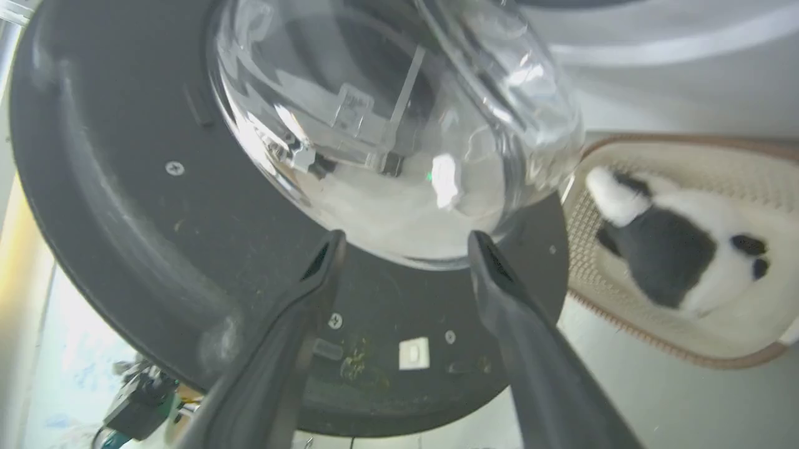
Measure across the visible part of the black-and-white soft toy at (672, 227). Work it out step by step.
True span ~ 13.3 cm
Edges: (628, 265), (712, 193)
Span in the image = sqrt((712 - 628)**2 + (265 - 193)**2) = 111 px
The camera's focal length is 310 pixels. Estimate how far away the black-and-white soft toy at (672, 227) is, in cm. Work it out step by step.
Depth = focal length * true span / span in the image = 310 * 13.3 / 111 = 37.1 cm
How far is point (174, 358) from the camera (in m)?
0.120
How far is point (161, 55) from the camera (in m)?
0.149
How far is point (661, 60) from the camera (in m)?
0.337
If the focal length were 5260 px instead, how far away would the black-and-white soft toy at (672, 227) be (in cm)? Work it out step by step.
Depth = focal length * true span / span in the image = 5260 * 13.3 / 111 = 630.3 cm
